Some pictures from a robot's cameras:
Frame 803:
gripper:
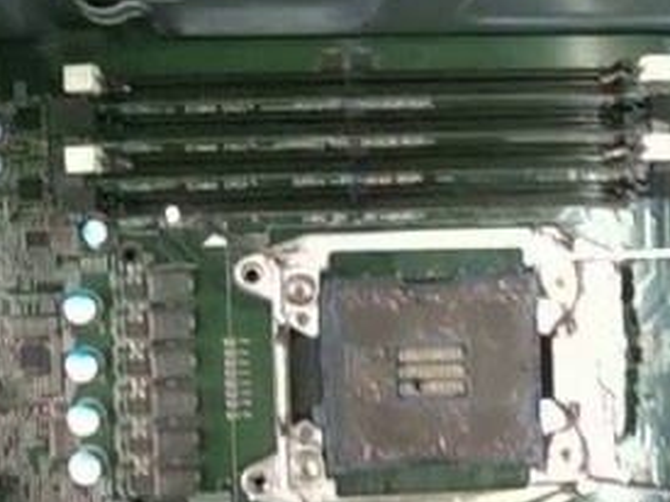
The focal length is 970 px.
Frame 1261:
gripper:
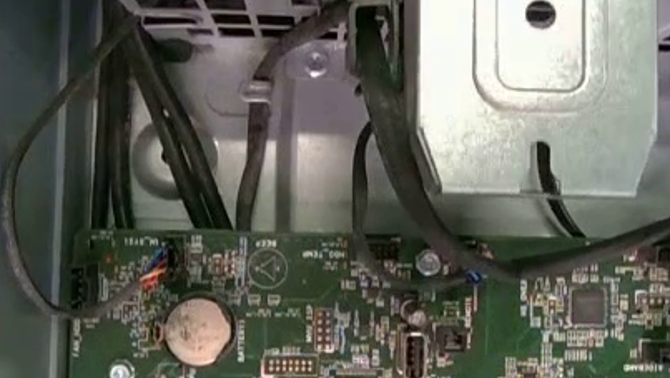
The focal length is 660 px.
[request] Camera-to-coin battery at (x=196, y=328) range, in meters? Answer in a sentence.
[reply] The coin battery at (x=196, y=328) appears at a camera distance of 0.20 m.
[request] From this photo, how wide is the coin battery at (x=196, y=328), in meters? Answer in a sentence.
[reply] The width across the coin battery at (x=196, y=328) works out to 0.02 m.
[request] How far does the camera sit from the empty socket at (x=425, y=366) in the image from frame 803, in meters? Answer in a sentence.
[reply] Along the camera's viewing axis, the empty socket at (x=425, y=366) in the image from frame 803 is 0.26 m out.
